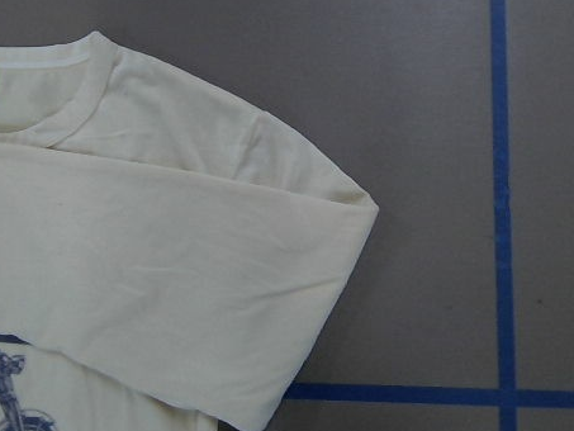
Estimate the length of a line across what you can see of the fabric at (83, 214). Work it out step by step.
Actual span ~ 20.2 cm
Edges: (19, 337), (164, 63)
Span in pixels = sqrt((164 - 19)**2 + (337 - 63)**2) = 310 px
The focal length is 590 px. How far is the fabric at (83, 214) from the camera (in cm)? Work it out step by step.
Distance from the camera = focal length * actual span / span in pixels = 590 * 20.2 / 310 = 38.4 cm
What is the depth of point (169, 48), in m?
0.406
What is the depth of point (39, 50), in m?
0.413
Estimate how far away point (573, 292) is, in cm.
35.7
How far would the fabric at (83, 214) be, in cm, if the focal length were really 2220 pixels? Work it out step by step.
Distance from the camera = focal length * actual span / span in pixels = 2220 * 20.2 / 310 = 144.7 cm
